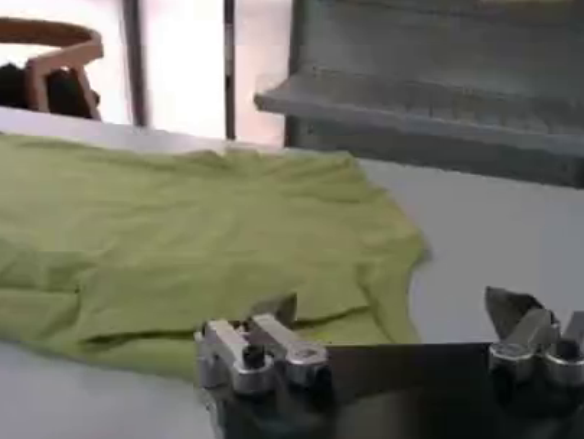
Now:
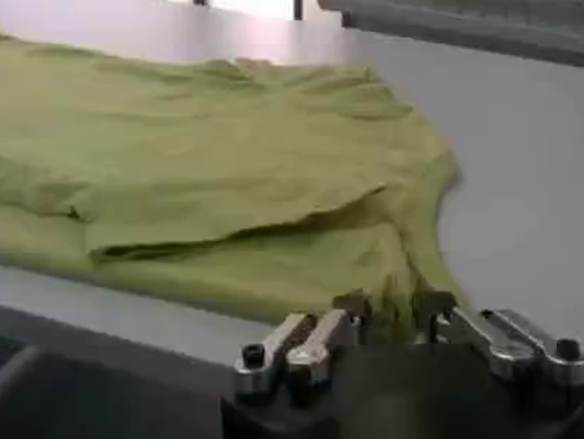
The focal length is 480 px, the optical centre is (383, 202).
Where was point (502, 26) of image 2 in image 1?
[450, 125]
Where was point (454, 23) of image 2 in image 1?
[400, 123]
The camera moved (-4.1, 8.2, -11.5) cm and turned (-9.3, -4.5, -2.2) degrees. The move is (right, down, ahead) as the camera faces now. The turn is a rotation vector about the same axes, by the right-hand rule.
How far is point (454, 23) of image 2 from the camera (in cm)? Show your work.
Match in image 1: (400, 123)
Lens distortion: small
Without the rotation = (400, 123) rotated by (9.3, 4.5, 2.2) degrees = (444, 41)
Shift in y = 41 − 23 = 18 px
Pixels from centre = 41 − 202 = -161 px
Depth = (focal length × move down − pixels from centre × move ahead) / shift = (480 × 8.2 − (-161) × (-11.5)) / 18 = (3936 − 1851.5) / 18 = 2084.5 / 18 = 115.8 cm
